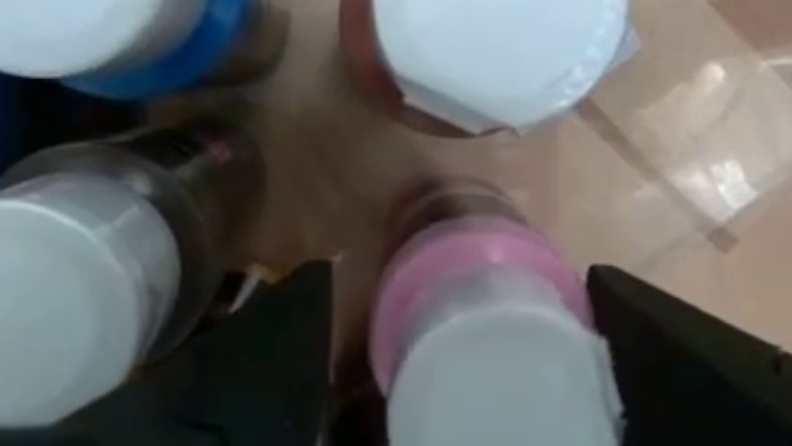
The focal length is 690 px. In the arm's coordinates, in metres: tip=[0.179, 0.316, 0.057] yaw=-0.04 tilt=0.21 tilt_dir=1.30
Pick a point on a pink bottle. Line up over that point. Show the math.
Pink bottle: pixel (491, 372)
Spot straight below the gripper: (461, 289)
Gap right in the picture ≈ -0.002 m
Gap up in the picture ≈ 0.003 m
Picture right, in the arm's axes = (cos(yaw), sin(yaw)) = (cos(-0.04), sin(-0.04)) = (0.999, -0.040)
Picture up, in the arm's axes = (-sin(yaw), cos(yaw)) = (0.040, 0.999)
Move = gap right × picture right + gap up × picture up = -0.002 × (0.999, -0.040) + 0.003 × (0.040, 0.999) = (-0.002, 0.003) m
Goal = tip + move = (0.179, 0.316) + (-0.002, 0.003) = (0.177, 0.319) m
Distance to move = √((-0.002)² + 0.003²) = 0.004 m
Already lined up (within 0.02 m)? 0.004 < 0.02, so yes
